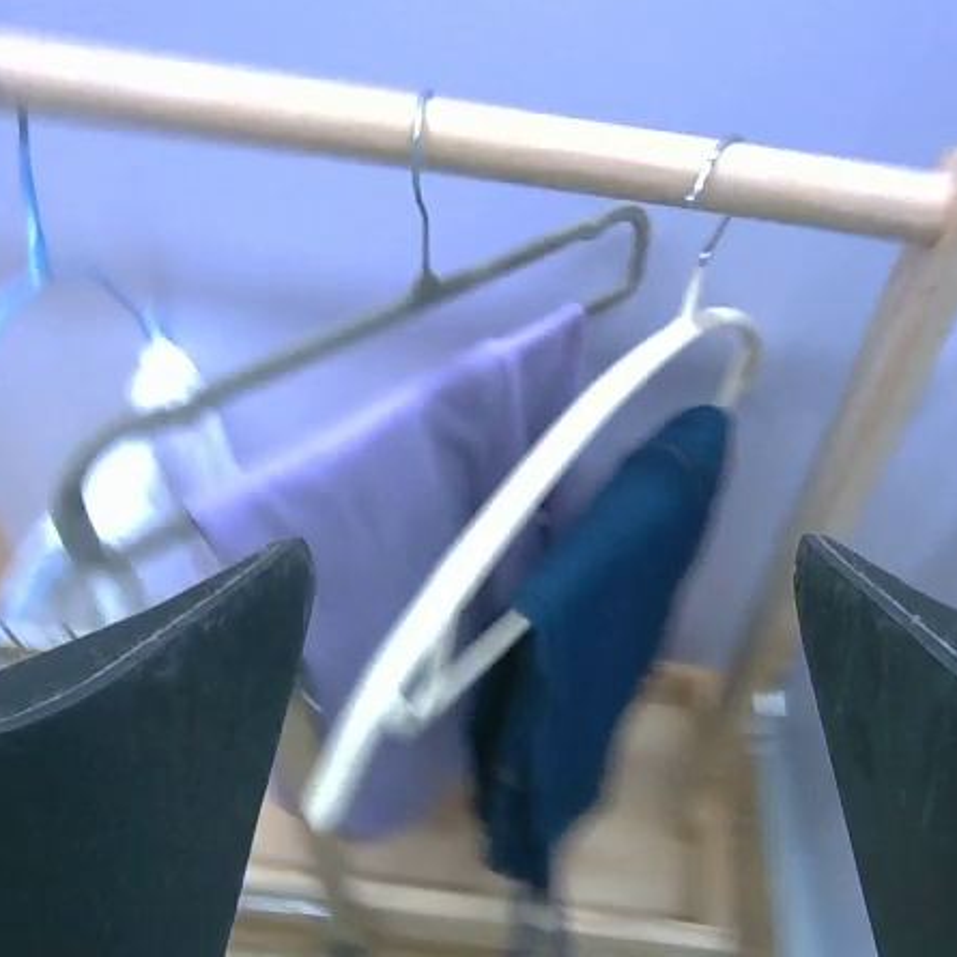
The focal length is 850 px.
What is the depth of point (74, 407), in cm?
61.8
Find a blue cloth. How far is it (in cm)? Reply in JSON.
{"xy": [594, 601], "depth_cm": 38.7}
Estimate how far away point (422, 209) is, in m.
0.503
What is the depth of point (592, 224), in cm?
50.9
